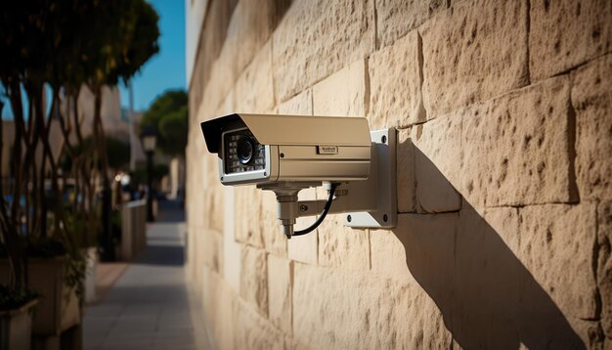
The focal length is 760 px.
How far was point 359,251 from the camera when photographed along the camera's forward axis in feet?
7.14

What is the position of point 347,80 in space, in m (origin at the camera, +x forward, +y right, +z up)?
(2.26, 0.12, 0.28)

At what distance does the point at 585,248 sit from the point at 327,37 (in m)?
1.42

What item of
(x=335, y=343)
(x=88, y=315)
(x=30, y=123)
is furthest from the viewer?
(x=88, y=315)

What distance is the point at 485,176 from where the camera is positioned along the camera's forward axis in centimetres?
151

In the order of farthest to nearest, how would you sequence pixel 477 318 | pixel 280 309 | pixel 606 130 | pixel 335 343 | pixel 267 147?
1. pixel 280 309
2. pixel 335 343
3. pixel 267 147
4. pixel 477 318
5. pixel 606 130

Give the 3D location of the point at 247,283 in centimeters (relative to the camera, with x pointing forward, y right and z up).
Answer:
(397, -31, -57)

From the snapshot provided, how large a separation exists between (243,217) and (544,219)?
2868 millimetres

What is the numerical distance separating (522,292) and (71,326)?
179 inches

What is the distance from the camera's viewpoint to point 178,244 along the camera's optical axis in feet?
59.1

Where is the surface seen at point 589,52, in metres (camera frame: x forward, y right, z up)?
(1.20, 0.45, 0.19)

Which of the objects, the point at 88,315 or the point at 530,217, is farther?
the point at 88,315

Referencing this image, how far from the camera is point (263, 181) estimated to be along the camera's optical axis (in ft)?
6.14

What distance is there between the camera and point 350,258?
2254 millimetres

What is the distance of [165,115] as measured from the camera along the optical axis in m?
66.8

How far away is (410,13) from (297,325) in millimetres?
1377

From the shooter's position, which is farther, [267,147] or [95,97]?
[95,97]

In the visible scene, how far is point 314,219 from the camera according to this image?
8.76 feet

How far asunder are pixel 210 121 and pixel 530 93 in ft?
3.22

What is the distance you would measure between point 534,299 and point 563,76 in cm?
40

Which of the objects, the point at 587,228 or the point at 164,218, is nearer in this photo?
the point at 587,228

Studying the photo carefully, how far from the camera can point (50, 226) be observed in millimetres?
7367

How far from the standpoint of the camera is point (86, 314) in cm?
798
